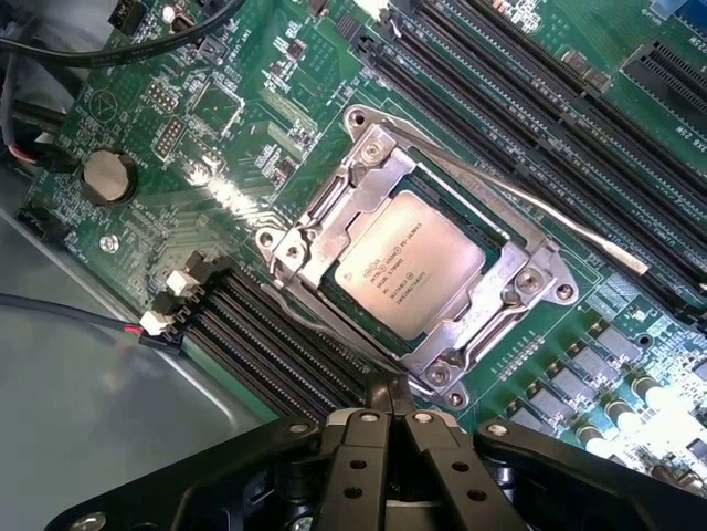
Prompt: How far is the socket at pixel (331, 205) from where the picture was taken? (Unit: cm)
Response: It's roughly 15.5 centimeters from the lens.

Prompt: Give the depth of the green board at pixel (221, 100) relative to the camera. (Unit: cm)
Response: I'd say 16.2 centimeters.

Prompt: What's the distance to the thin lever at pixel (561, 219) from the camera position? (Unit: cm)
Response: I'd estimate 14.4 centimeters.

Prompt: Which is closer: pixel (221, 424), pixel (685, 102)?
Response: Pixel (685, 102), by the look of it.

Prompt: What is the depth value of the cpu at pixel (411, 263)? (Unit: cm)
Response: That's 15.2 centimeters.

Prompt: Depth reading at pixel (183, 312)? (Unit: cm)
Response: Depth: 16.4 centimeters.

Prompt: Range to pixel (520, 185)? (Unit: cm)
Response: Looks like 14.3 centimeters.

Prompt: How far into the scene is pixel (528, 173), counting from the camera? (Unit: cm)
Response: The camera is 14.1 centimeters from pixel (528, 173).

